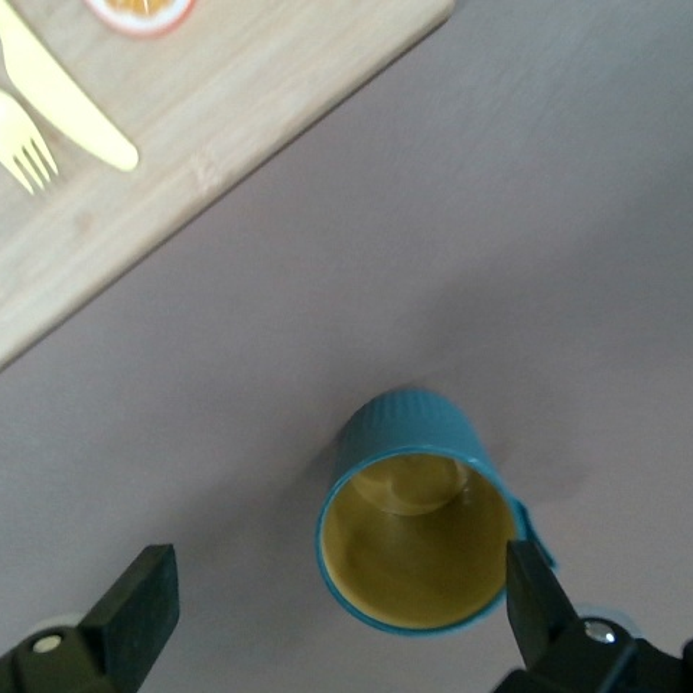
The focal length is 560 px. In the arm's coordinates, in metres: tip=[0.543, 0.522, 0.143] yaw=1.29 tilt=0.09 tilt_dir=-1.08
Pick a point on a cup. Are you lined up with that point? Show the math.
Cup: pixel (419, 520)
Going straight down, the gripper lands at: (358, 479)
Error right in the image ≈ 0.025 m
Error up in the image ≈ -0.052 m
Image right, in the arm's axes = (cos(yaw), sin(yaw)) = (cos(1.29), sin(1.29)) = (0.277, 0.961)
Image up, in the arm's axes = (-sin(yaw), cos(yaw)) = (-0.961, 0.277)
Move = error right × image right + error up × image up = 0.025 × (0.277, 0.961) + (-0.052) × (-0.961, 0.277) = (0.057, 0.010) m
Goal = tip + move = (0.543, 0.522) + (0.057, 0.010) = (0.600, 0.532) m
Length of the move = √(0.057² + 0.010²) = 0.058 m
Lined up (within 0.02 m)? 0.058 ≥ 0.02, so no
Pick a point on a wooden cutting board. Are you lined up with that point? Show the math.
Wooden cutting board: pixel (210, 97)
Going straight down, the gripper lands at: (358, 479)
Error right in the image ≈ -0.072 m
Error up in the image ≈ 0.158 m
Image right, in the arm's axes = (cos(yaw), sin(yaw)) = (cos(1.29), sin(1.29)) = (0.277, 0.961)
Image up, in the arm's axes = (-sin(yaw), cos(yaw)) = (-0.961, 0.277)
Move = error right × image right + error up × image up = -0.072 × (0.277, 0.961) + 0.158 × (-0.961, 0.277) = (-0.172, -0.025) m
Goal = tip + move = (0.543, 0.522) + (-0.172, -0.025) = (0.371, 0.497) m
Length of the move = √((-0.172)² + (-0.025)²) = 0.174 m
Lined up (within 0.02 m)? 0.174 ≥ 0.02, so no
